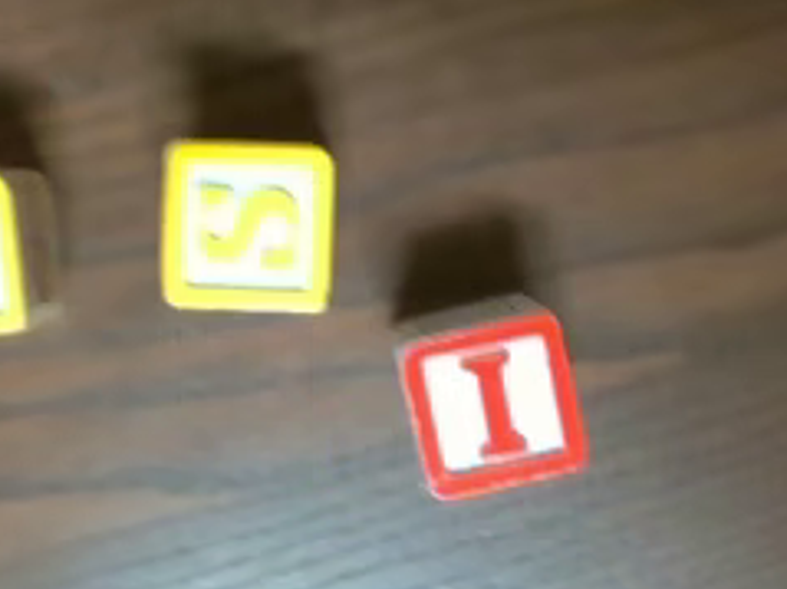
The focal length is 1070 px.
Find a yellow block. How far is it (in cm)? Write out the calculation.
Pixel: (251, 189)
Endpoints: (245, 311), (252, 143)
Size in pixels = sqrt((252 - 245)^2 + (311 - 143)^2) = 168 px
Physical size: about 3.1 cm
Distance = focal length * physical size / size in pixels = 1070 * 3.1 / 168 = 19.7 cm
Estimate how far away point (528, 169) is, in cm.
22.6
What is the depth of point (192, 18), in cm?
22.1
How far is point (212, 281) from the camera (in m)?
0.196
